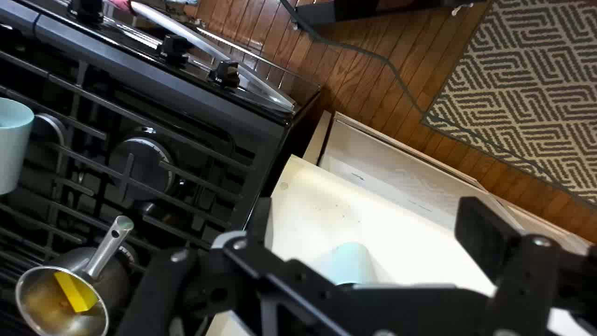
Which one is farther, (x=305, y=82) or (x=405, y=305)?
(x=305, y=82)

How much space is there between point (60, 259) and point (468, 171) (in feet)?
4.607

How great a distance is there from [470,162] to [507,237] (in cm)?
143.6

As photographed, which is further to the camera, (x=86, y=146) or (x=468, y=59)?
(x=468, y=59)

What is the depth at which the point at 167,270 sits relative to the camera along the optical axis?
0.331 feet

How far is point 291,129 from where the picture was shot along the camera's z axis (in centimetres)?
50.3

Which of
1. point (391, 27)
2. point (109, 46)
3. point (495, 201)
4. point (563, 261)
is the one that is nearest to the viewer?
point (563, 261)

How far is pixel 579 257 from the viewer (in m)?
0.116

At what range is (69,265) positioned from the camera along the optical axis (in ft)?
1.730

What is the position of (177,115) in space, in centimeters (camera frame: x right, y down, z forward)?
(-19.2, -8.6, 53.3)

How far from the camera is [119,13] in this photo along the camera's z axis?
616mm

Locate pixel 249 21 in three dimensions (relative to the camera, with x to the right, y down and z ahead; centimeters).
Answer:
(-20.1, -58.6, 134.2)

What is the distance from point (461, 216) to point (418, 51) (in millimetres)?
1309

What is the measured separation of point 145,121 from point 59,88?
0.513 ft

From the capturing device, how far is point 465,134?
54.48 inches

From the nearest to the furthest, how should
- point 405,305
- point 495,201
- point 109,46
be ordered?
point 405,305, point 109,46, point 495,201

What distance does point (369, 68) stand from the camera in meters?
1.356

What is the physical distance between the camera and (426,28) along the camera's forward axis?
4.230ft

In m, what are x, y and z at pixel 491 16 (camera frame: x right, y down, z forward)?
(0.692, -0.561, 1.246)

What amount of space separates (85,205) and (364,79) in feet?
3.569

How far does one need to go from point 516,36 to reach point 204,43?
3.872 ft

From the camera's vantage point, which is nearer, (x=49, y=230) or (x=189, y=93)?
(x=189, y=93)

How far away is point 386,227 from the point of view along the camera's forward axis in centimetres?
53.6
